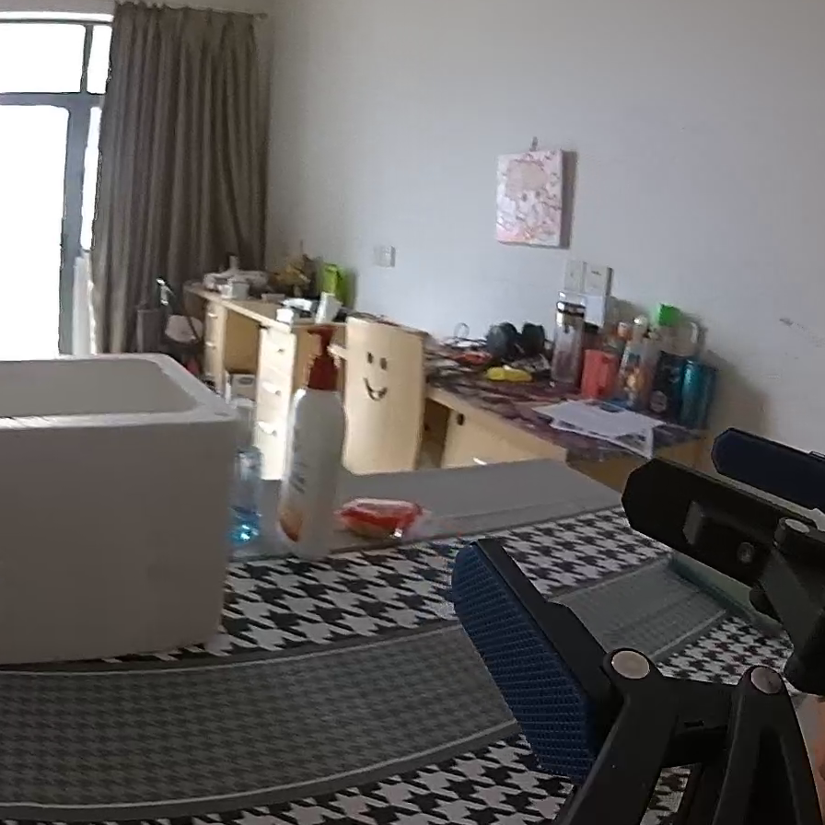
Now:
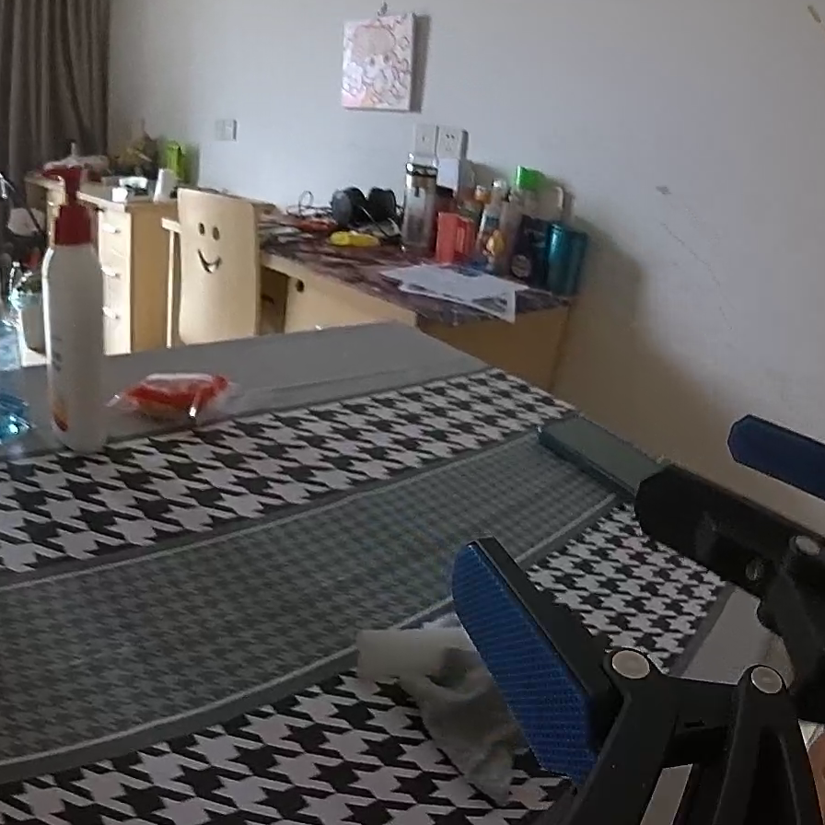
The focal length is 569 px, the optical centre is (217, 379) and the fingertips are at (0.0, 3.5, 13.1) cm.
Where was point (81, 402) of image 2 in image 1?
[316, 519]
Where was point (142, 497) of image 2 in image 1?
[362, 599]
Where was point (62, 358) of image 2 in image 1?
[305, 482]
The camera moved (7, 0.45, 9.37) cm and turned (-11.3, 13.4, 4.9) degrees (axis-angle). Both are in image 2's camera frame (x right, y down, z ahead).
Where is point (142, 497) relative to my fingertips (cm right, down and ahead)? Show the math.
In image 1: (362, 599)
Lens distortion: too large to triangulate
Depth by eye ≈ 35.7 cm
Right of the camera ≈ -4.8 cm
Down from the camera ≈ 7.6 cm
From the fingertips = (right, down, depth) − fingertips = (-4.8, 7.6, 35.7) − (0.0, 3.5, 13.1) = (-4.8, 4.1, 22.6) cm
Between the fingers? no
